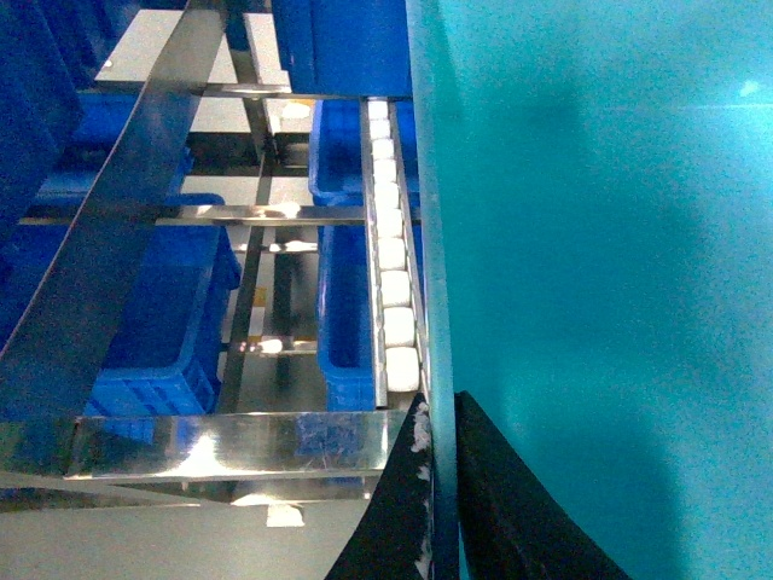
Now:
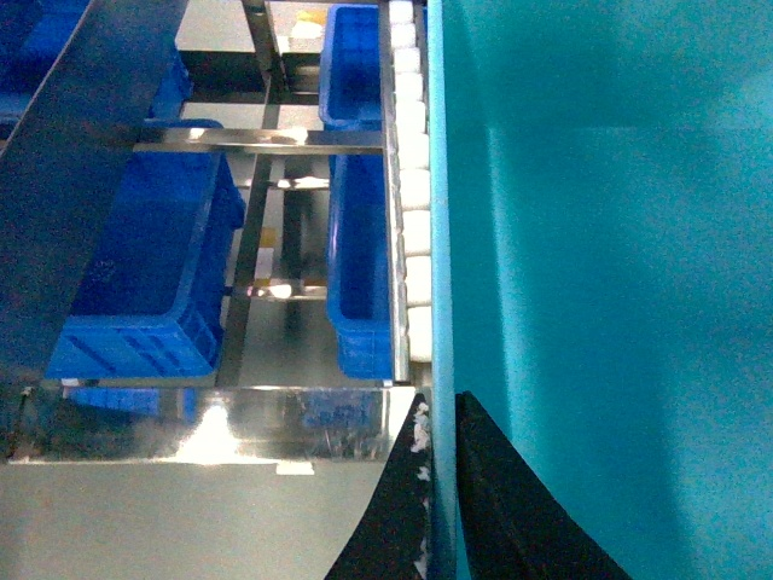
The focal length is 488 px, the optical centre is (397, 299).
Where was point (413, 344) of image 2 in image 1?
[390, 378]
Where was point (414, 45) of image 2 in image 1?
[389, 136]
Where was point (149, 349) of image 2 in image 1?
[152, 400]
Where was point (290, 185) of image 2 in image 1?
[280, 249]
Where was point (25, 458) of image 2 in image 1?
[76, 475]
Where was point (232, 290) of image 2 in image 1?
[228, 346]
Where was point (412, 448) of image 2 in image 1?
on the gripper
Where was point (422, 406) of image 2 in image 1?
on the gripper
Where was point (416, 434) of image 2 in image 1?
on the gripper
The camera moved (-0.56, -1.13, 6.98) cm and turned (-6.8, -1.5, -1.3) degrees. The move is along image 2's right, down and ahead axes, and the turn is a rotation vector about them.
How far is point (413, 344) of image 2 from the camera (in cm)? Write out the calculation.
In image 1: (390, 378)
Lens distortion: small
Without the rotation = (390, 378) rotated by (6.8, 1.5, 1.3) degrees = (402, 319)
Parallax in y = 319 - 344 = -25 px
Pixels from centre = 319 - 299 = 20 px
Depth = (focal length × move down - pixels from centre × move ahead) / parallax = (488 × (-1.13) - 20 × 6.98) / (-25) = (-551.44 - 139.6) / (-25) = -691.04 / (-25) = 27.6 cm
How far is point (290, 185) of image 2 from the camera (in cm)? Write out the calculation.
In image 1: (280, 249)
Lens distortion: small
Without the rotation = (280, 249) rotated by (6.8, 1.5, 1.3) degrees = (293, 187)
Parallax in x = 293 - 290 = 3 px, too small to triangulate
Depth ≈ 93.0 cm
